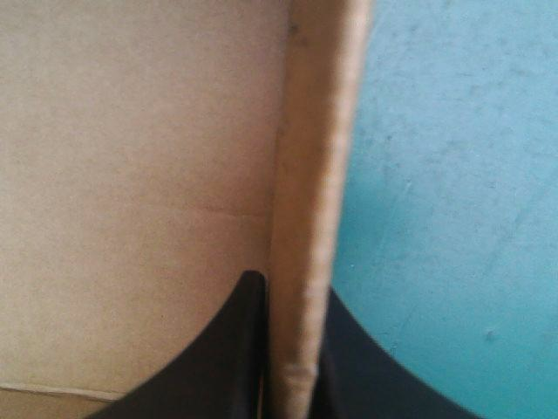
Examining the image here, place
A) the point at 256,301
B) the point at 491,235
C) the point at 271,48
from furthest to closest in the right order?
the point at 491,235, the point at 271,48, the point at 256,301

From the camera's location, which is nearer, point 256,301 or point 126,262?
point 256,301

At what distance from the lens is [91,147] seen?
141mm

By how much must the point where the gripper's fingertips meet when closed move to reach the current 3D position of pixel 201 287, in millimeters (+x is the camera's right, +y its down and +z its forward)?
(-28, 3, 30)

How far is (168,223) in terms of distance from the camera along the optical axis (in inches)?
5.71

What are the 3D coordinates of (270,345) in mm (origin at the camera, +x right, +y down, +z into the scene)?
(-2, 34, 95)

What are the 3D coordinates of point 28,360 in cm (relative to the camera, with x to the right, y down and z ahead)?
(-9.4, 6.4, 16.4)

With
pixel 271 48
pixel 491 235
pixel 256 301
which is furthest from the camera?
pixel 491 235

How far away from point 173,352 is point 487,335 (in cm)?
11.8

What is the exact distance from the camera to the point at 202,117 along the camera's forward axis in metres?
0.135

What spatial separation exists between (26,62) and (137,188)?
0.176ft

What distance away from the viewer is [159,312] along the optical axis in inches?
6.14

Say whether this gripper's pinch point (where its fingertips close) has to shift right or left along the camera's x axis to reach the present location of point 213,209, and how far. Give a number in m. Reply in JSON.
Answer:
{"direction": "left", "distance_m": 0.023}

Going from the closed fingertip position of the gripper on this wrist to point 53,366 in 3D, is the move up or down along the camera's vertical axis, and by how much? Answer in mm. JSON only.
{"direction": "down", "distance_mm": 34}

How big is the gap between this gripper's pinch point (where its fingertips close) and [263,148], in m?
0.047

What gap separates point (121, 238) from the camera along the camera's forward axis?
0.148 m

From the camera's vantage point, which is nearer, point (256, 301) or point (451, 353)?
point (256, 301)

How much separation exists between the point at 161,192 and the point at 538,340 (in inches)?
5.86

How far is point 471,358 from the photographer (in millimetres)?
166

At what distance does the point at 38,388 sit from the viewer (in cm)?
16.5

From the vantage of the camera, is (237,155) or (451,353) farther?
(451,353)

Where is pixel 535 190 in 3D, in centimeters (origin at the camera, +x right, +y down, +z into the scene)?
(9.0, 0.1, 15.2)

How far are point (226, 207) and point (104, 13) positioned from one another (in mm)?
72

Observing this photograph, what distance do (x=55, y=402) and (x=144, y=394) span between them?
128 mm

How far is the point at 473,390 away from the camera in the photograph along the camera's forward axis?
16.9 centimetres

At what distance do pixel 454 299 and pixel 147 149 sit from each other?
12.3 centimetres

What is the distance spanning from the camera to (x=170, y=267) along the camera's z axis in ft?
0.494
